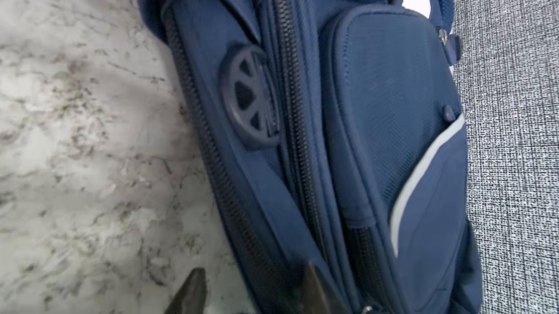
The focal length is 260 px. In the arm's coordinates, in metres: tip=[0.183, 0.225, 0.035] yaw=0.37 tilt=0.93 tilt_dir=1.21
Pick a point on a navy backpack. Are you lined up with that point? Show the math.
Navy backpack: at (300, 10)
Where the gripper would land if it went straight down: (259, 286)
Error right in the picture ≈ -0.002 m
Error up in the picture ≈ 0.093 m
Picture right, in the arm's axes = (cos(yaw), sin(yaw)) = (cos(0.37), sin(0.37)) = (0.932, 0.362)
Picture up, in the arm's axes = (-sin(yaw), cos(yaw)) = (-0.362, 0.932)
Move = error right × picture right + error up × picture up = -0.002 × (0.932, 0.362) + 0.093 × (-0.362, 0.932) = (-0.036, 0.086) m
New position = tip + move = (0.183, 0.225) + (-0.036, 0.086) = (0.147, 0.311) m
Length of the move = √((-0.036)² + 0.086²) = 0.093 m
Lined up (within 0.02 m)? 0.093 ≥ 0.02, so no
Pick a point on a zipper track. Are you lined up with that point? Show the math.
Zipper track: at (297, 143)
Where the gripper would land if it went straight down: (259, 286)
Error right in the picture ≈ 0.004 m
Error up in the picture ≈ 0.049 m
Picture right, in the arm's axes = (cos(yaw), sin(yaw)) = (cos(0.37), sin(0.37)) = (0.932, 0.362)
Picture up, in the arm's axes = (-sin(yaw), cos(yaw)) = (-0.362, 0.932)
Move = error right × picture right + error up × picture up = 0.004 × (0.932, 0.362) + 0.049 × (-0.362, 0.932) = (-0.014, 0.047) m
New position = tip + move = (0.183, 0.225) + (-0.014, 0.047) = (0.169, 0.272) m
Length of the move = √((-0.014)² + 0.047²) = 0.049 m
Lined up (within 0.02 m)? 0.049 ≥ 0.02, so no
